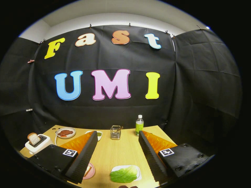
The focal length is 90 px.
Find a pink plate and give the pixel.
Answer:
(91, 171)

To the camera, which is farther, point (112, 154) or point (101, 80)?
point (101, 80)

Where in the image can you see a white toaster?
[38, 144]

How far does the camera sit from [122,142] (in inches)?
21.06

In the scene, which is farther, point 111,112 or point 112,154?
point 111,112

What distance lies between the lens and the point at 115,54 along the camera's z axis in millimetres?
748

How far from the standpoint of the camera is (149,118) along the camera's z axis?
2.828ft

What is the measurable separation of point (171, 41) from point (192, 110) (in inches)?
41.27

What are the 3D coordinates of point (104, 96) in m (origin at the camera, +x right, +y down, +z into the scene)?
(-0.193, 0.030, 0.760)

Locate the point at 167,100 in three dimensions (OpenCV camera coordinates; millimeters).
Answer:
(478, 82, 892)

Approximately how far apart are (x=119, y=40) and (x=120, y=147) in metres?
1.094

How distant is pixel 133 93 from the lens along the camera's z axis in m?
0.805

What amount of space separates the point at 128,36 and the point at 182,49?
688 millimetres

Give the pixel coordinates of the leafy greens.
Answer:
(124,174)

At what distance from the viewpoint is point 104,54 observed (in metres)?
0.729

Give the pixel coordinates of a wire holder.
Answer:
(115, 132)

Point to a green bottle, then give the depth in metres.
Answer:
(139, 125), 0.575 metres

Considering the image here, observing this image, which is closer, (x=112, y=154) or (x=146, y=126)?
(x=112, y=154)

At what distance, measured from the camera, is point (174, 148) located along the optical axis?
64 millimetres

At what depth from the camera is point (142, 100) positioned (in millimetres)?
829

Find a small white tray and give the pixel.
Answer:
[138, 174]

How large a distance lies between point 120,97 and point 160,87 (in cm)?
44.9

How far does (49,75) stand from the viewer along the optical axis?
0.634 metres
